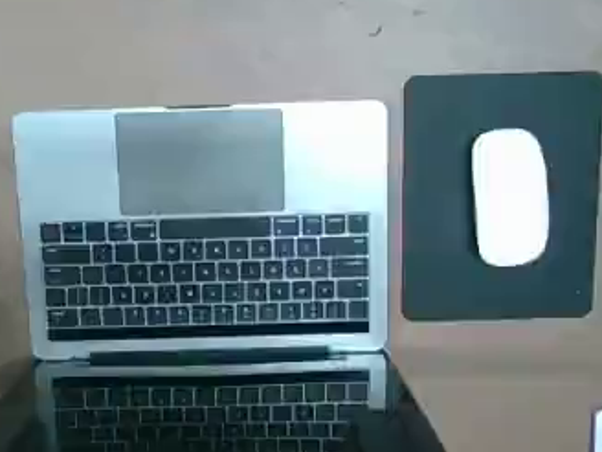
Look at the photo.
What's the distance between the spot at pixel (x=206, y=0) and the spot at pixel (x=300, y=412) in cm?
Between the spot at pixel (x=206, y=0) and the spot at pixel (x=300, y=412), the distance is 35.3 centimeters.

Need depth of the spot at pixel (x=300, y=412) from the camera. Report lengths in cm.
The camera is separated from the spot at pixel (x=300, y=412) by 61.9 centimeters.

Say how far the spot at pixel (x=107, y=87) is from the spot at pixel (x=199, y=324). Report lengths in cm.
Taking depth into account, the spot at pixel (x=107, y=87) and the spot at pixel (x=199, y=324) are 21.4 centimeters apart.

What's the depth of the spot at pixel (x=351, y=30) in this frame in cm?
In camera coordinates, the spot at pixel (x=351, y=30) has a depth of 57.0 centimeters.

Where along the depth axis is the spot at pixel (x=206, y=0), counting from the camera in cm?
In this image, the depth of the spot at pixel (x=206, y=0) is roughly 55.7 centimeters.

